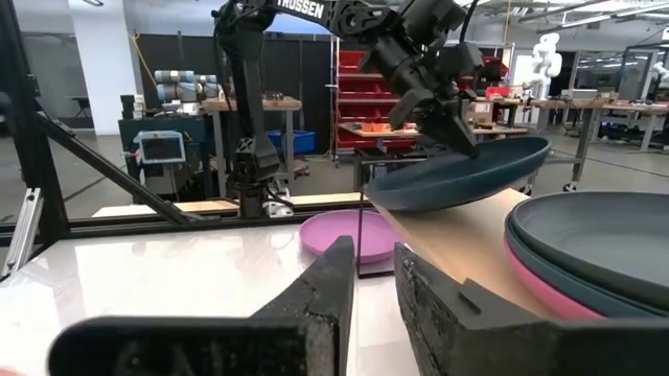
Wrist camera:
How far must the jaws travel forward to reach the level of the magenta plate at [544, 287]?
5.7 centimeters
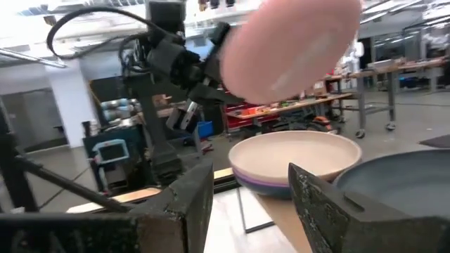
How far must the jaws travel forward to reach the level of the beige plate at [295, 156]?
29.4 centimeters
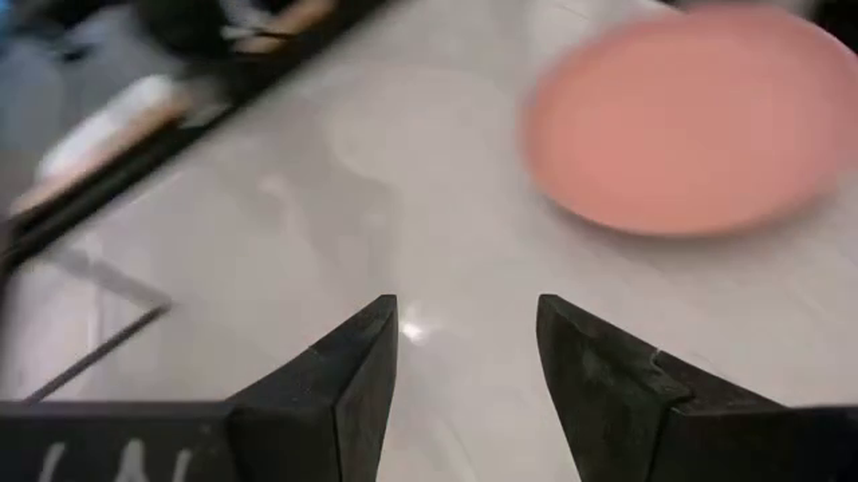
How far must the jaws travel forward to reach the level of the salmon plate at [684, 114]?
22.4 centimeters
